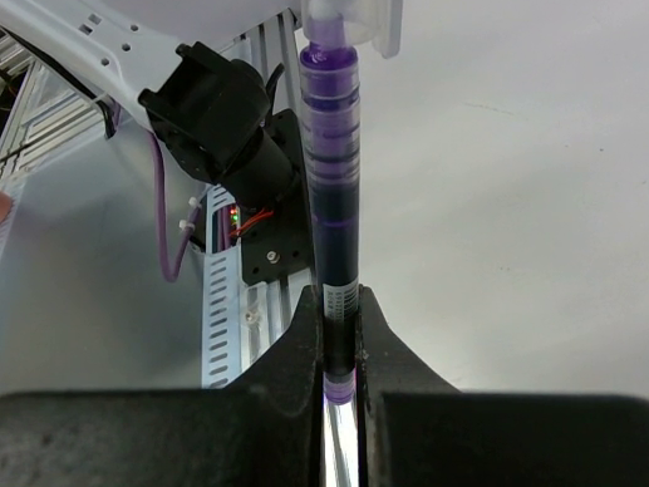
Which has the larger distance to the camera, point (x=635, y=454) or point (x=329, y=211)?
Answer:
point (x=329, y=211)
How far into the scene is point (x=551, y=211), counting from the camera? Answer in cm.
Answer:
33.7 centimeters
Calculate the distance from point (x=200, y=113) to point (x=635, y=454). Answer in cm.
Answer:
36.3 centimeters
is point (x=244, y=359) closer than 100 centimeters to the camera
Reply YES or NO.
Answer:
YES
